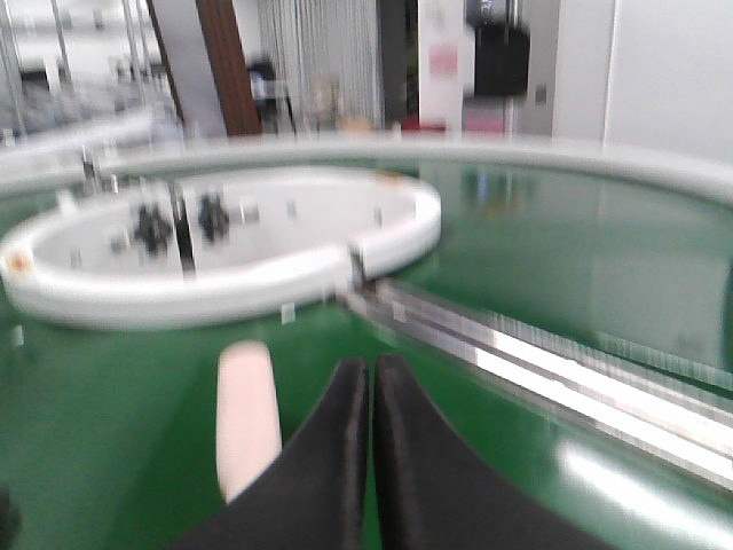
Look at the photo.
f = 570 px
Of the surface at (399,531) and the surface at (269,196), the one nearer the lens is the surface at (399,531).
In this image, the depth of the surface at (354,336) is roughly 572 mm.
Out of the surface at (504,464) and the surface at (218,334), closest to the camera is the surface at (504,464).
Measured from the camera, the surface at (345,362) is 110 mm away.
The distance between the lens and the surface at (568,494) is 354 mm.
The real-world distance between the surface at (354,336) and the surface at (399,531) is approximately 503 mm.
